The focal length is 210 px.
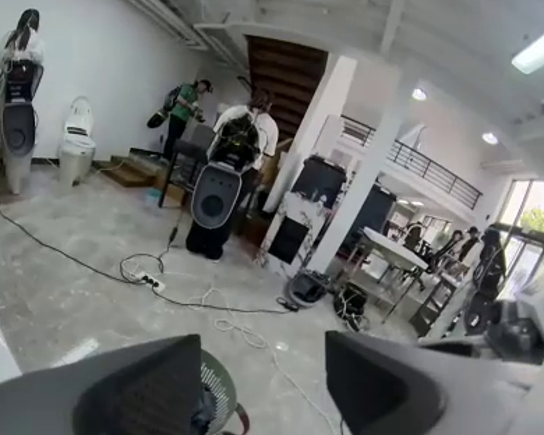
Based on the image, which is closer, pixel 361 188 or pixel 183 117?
pixel 361 188

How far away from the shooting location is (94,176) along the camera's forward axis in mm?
2290

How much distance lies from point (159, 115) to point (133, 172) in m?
1.240

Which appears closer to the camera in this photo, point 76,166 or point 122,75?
point 76,166

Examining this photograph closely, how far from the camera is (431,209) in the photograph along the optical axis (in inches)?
303.53

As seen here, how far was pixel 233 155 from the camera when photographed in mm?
1411

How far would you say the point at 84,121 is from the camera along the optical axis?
2.131 meters

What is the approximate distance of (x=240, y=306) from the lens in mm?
1379

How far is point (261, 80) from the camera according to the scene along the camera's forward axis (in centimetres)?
325.8

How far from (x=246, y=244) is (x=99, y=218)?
1538 millimetres

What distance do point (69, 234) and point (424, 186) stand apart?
929.0 cm

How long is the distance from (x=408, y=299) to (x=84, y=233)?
352.7 centimetres

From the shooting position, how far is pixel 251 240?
257.1 cm

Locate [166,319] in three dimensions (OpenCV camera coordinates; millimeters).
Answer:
(-570, 552, 979)

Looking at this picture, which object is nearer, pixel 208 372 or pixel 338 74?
pixel 208 372

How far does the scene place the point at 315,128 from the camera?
9.379 feet

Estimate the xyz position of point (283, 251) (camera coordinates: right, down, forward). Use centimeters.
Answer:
(11.6, 33.0, 200.4)
